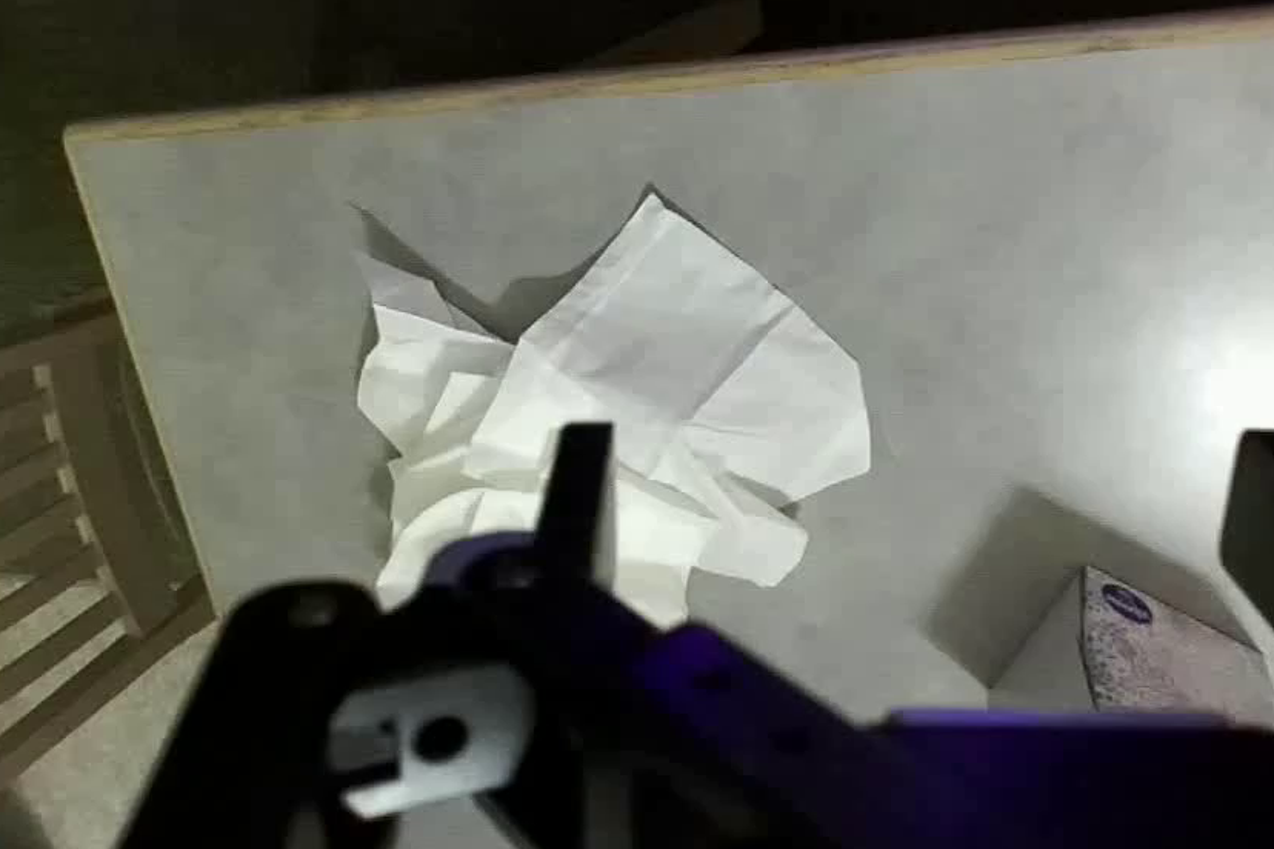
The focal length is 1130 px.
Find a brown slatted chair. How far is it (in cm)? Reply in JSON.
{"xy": [110, 503], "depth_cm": 120.0}
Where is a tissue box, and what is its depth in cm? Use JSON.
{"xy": [1167, 649], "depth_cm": 60.0}
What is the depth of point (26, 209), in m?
1.748
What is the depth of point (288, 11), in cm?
150.0
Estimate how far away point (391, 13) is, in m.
1.462
